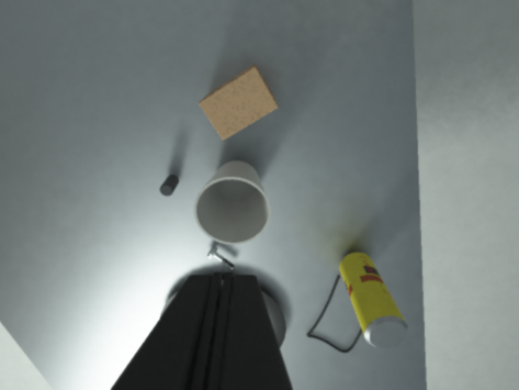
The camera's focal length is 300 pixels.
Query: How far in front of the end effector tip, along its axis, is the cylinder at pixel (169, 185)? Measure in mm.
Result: 294mm
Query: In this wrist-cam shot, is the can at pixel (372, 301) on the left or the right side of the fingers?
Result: right
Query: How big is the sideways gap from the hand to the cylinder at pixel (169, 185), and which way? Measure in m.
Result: left: 0.108m
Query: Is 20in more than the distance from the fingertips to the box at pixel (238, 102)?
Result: yes
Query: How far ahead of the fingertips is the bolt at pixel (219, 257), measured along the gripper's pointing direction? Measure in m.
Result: 0.312m
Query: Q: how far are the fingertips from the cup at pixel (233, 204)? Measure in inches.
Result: 13.6in
